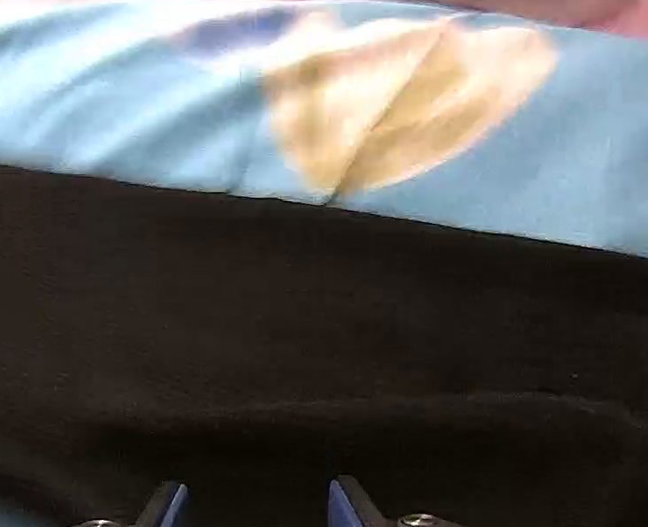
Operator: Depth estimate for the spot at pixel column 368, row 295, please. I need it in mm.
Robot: About 175 mm.
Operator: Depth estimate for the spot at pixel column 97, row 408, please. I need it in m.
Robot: About 0.154 m.
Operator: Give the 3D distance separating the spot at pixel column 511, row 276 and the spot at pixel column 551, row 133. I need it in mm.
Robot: About 59 mm.
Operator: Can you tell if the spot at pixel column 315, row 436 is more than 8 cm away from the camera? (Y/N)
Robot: Y.
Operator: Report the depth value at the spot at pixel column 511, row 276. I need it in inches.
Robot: About 6.7 in.
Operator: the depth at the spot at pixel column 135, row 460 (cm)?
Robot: About 14.5 cm.
